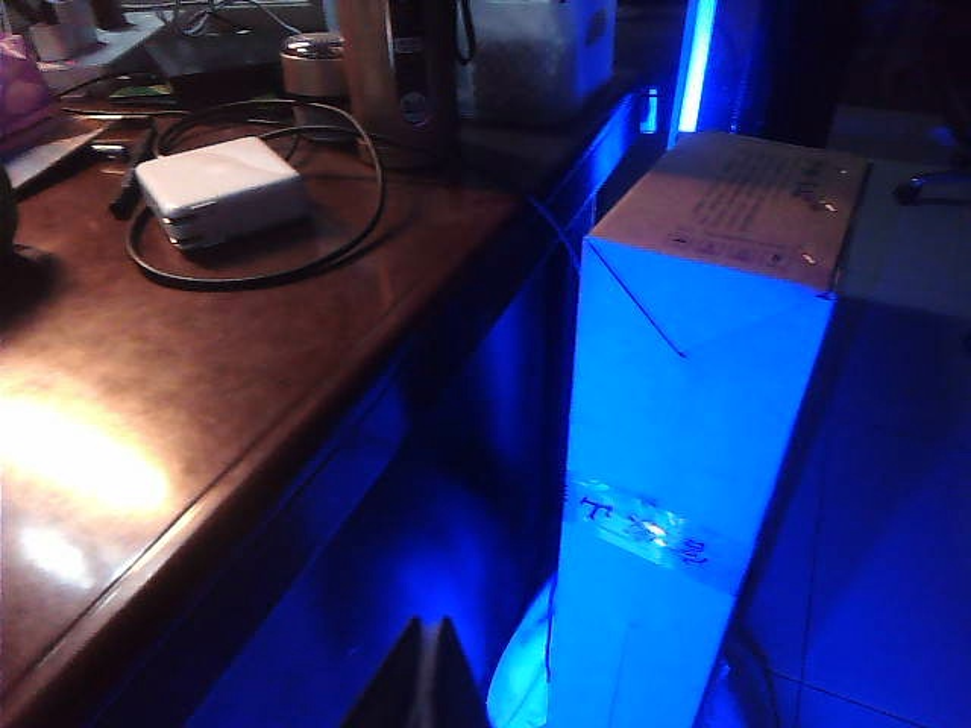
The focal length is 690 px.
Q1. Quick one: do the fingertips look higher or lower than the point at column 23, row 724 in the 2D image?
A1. Higher.

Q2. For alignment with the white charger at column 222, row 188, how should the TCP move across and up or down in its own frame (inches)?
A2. Left 6.0 inches, down 1.6 inches.

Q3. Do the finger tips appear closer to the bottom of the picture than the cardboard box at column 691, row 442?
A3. Yes.

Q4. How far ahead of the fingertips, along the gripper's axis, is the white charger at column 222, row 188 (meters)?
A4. Approximately 0.320 meters.

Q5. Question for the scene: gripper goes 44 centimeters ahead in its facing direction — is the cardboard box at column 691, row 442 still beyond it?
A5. No.

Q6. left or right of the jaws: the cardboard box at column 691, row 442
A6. Right.

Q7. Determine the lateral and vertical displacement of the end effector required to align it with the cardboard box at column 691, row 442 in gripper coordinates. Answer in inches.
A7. Right 4.3 inches, down 5.7 inches.

